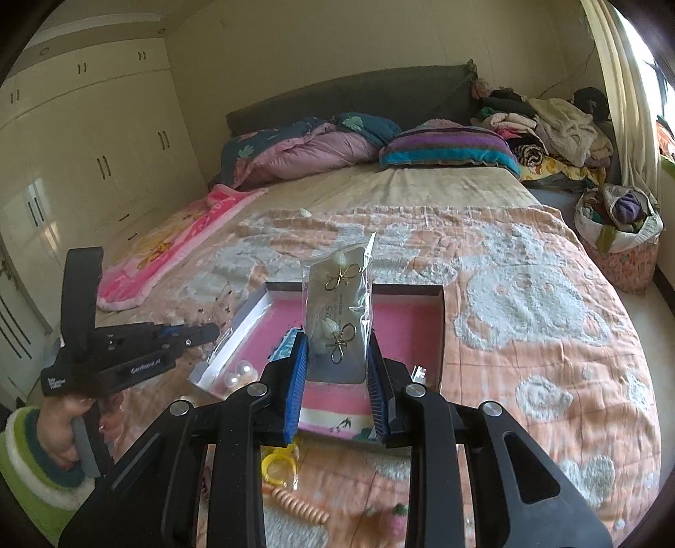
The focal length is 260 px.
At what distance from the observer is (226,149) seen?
132.4 cm

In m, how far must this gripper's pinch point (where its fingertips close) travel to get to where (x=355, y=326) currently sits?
0.021

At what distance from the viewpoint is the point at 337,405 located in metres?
0.264

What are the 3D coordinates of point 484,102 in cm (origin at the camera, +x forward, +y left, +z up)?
(118.1, -94.9, 112.0)

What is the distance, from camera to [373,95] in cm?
158.6

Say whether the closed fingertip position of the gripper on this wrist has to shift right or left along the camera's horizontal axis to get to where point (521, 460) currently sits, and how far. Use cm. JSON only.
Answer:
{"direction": "right", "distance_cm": 4.9}

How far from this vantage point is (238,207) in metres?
1.078

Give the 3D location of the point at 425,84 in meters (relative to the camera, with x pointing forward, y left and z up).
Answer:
(1.423, -0.648, 1.399)

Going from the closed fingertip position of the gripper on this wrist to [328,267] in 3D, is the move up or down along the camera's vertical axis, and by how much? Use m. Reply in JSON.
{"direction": "up", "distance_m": 0.041}

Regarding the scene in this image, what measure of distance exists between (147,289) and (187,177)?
2.410 metres

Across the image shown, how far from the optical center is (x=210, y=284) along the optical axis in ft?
1.829

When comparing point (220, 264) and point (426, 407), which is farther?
point (220, 264)

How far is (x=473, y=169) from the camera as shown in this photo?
2.924 feet

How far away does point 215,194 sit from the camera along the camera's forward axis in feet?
4.075

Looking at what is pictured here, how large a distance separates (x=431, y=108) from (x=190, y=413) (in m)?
2.023

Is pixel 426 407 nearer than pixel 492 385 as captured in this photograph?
Yes

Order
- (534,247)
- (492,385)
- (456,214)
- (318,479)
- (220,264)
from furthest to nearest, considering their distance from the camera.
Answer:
1. (220,264)
2. (456,214)
3. (534,247)
4. (492,385)
5. (318,479)

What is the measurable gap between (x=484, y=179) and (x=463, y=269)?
1.903ft

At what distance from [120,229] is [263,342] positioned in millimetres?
2357

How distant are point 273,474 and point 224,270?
1.632 feet

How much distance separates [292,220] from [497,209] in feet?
1.813

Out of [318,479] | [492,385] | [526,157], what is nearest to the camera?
[318,479]

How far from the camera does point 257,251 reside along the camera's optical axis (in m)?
0.636

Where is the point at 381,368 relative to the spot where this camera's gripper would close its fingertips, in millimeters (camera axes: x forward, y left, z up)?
(-39, -15, 2)

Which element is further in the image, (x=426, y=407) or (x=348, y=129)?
(x=348, y=129)

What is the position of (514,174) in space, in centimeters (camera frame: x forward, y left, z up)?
(86.4, -77.1, 44.2)

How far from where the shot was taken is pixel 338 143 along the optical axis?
3.878ft
